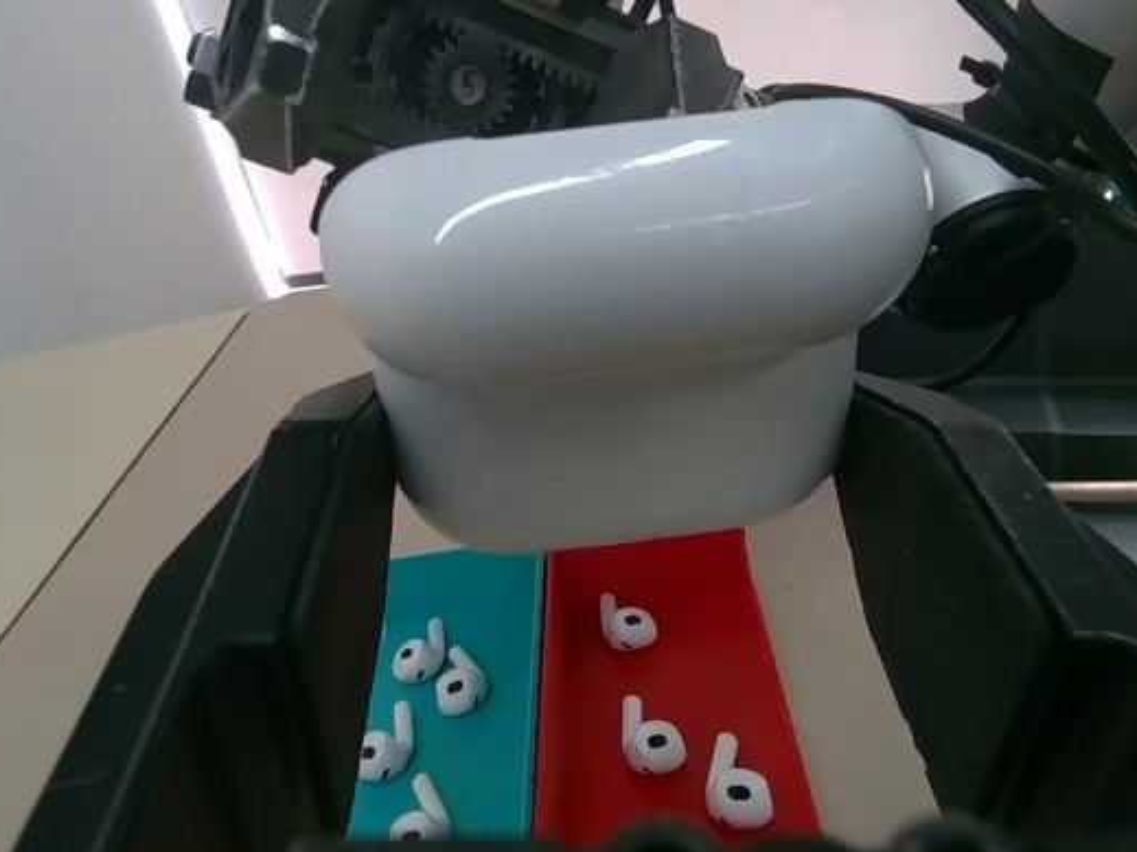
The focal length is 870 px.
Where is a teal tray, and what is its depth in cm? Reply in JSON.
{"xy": [474, 754], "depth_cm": 27.4}
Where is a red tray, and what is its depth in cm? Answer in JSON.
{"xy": [590, 798], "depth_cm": 24.9}
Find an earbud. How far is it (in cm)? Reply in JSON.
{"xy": [653, 750], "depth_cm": 25.2}
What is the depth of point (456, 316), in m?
0.071
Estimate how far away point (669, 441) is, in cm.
8.9
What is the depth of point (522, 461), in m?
0.089
